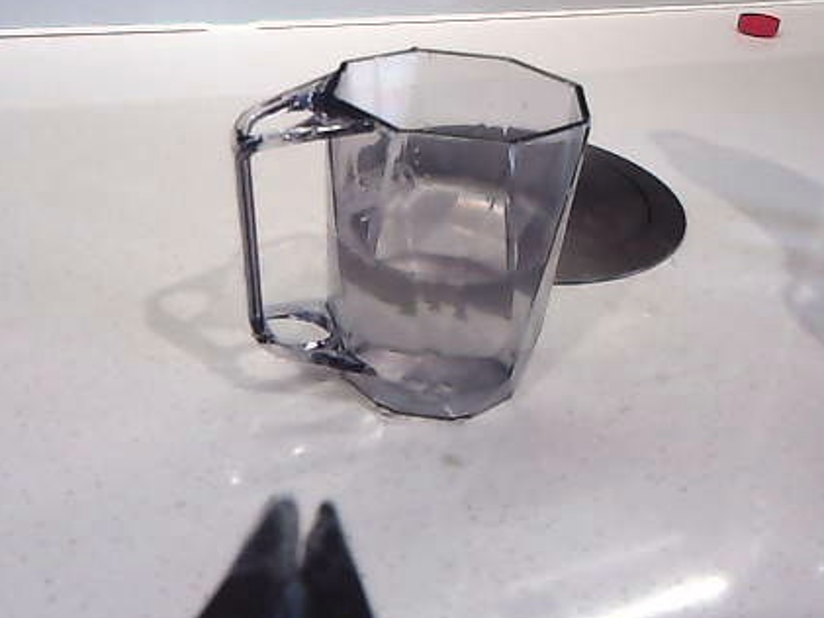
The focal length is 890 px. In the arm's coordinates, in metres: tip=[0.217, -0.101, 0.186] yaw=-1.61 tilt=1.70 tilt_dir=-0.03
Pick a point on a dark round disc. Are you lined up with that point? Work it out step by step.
Dark round disc: pixel (629, 223)
Spot straight below the gripper: below the picture
Offset right in the picture ≈ 0.124 m
Offset up in the picture ≈ 0.313 m
Picture right, in the arm's axes = (cos(yaw), sin(yaw)) = (cos(-1.61), sin(-1.61)) = (-0.039, -0.999)
Picture up, in the arm's axes = (-sin(yaw), cos(yaw)) = (0.999, -0.039)
Move = offset right * picture right + offset up * picture up = 0.124 * (-0.039, -0.999) + 0.313 * (0.999, -0.039) = (0.308, -0.136) m
Target = tip + move = (0.217, -0.101) + (0.308, -0.136) = (0.525, -0.237) m
Length of the move = sqrt(0.308^2 + (-0.136)^2) = 0.337 m
Lined up (within 0.02 m)? 0.337 >= 0.02, so no
